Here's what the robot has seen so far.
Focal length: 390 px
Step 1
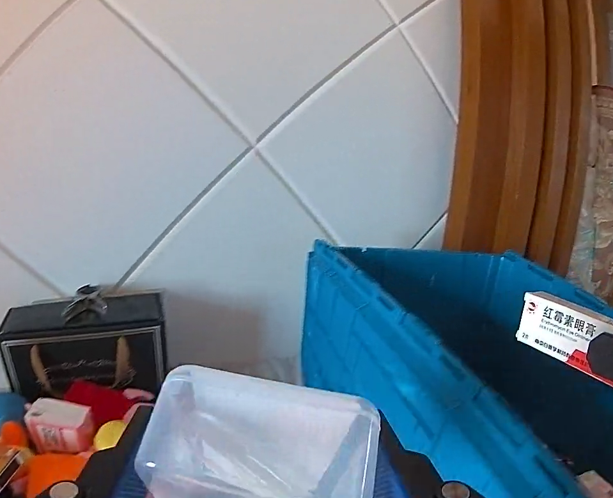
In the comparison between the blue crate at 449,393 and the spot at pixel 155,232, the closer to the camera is the blue crate at 449,393.
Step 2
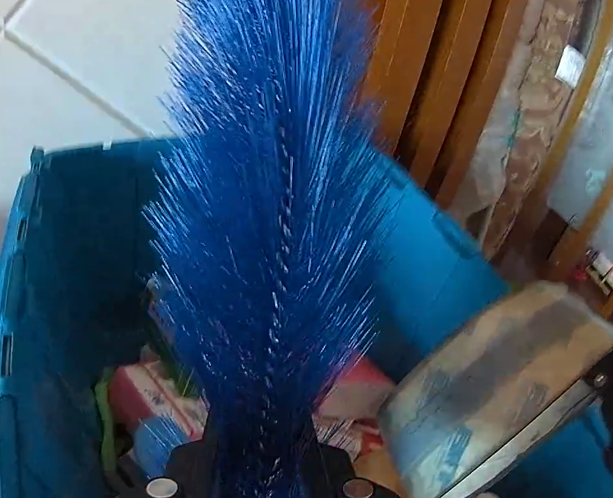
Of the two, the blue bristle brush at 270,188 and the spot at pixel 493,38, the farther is the spot at pixel 493,38.
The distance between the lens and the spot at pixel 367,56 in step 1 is 71 cm.
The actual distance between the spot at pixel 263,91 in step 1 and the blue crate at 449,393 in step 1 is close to 57 cm.
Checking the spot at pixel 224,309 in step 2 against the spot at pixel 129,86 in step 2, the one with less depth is the spot at pixel 224,309 in step 2.
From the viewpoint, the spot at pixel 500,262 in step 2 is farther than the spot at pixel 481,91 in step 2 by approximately 52 cm.
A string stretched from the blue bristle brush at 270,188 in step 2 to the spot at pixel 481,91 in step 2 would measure 82 cm.
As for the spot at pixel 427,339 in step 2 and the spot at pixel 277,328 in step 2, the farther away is the spot at pixel 427,339 in step 2.
